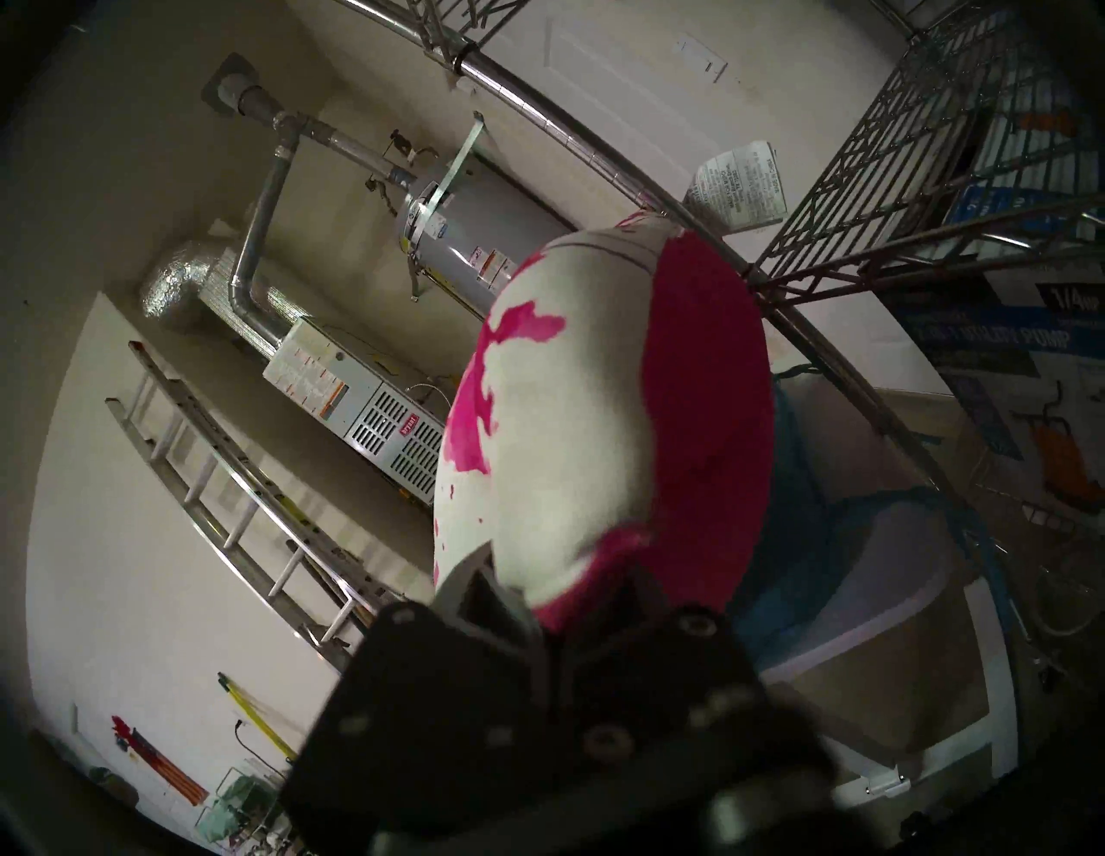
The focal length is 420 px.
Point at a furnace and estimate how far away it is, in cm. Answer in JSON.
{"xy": [359, 413], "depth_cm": 190.0}
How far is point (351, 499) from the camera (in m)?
2.06
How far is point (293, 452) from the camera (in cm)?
204.7
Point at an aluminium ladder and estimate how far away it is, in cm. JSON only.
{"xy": [238, 528], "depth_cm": 170.2}
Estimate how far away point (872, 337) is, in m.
1.20
